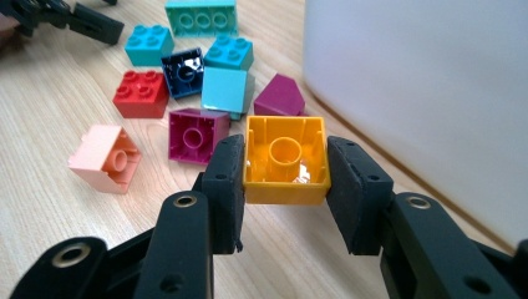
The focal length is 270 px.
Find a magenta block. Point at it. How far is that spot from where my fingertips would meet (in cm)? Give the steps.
Where the fingertips would meet: at (284, 165), depth: about 11.2 cm
Magenta block: at (279, 101), depth: about 17.0 cm
Forward = object depth - fingertip depth = 17.0 - 11.2 = 5.8 cm
Right of the fingertips: about 0.1 cm
Down from the fingertips: about -3.6 cm
Straight-line distance = sqrt(forward^2 + right^2 + down^2) = sqrt(5.8^2 + 0.1^2 + (-3.6)^2) = 6.8 cm
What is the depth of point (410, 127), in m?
0.144
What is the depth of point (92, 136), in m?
0.161
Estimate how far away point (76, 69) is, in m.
0.247
